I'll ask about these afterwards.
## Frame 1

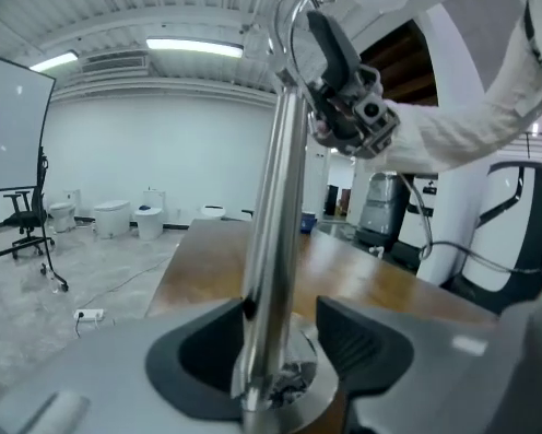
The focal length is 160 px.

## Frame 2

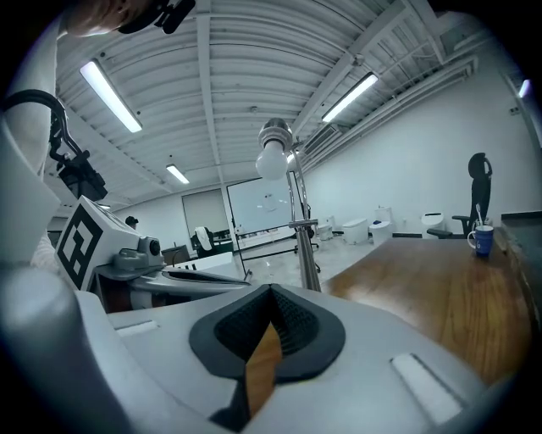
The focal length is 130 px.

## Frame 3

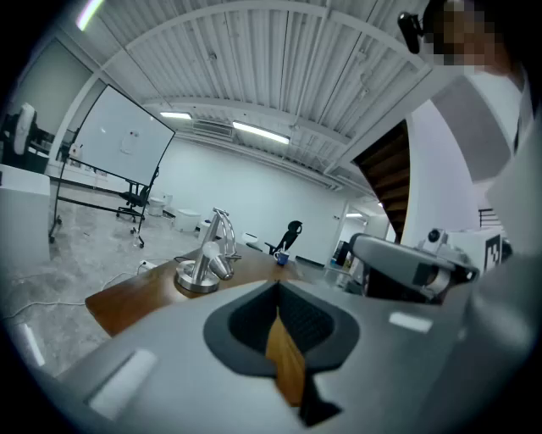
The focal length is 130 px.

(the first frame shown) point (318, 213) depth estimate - 3.51 m
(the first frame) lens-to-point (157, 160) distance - 2.36 m
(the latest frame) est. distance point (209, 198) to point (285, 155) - 2.29 m
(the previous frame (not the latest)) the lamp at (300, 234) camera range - 0.24 m
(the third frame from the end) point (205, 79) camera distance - 2.23 m
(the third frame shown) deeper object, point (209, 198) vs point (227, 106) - Point (209, 198)
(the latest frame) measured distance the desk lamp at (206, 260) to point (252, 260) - 0.47 m
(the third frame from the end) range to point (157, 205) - 2.34 m
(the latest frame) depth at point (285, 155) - 3.08 m
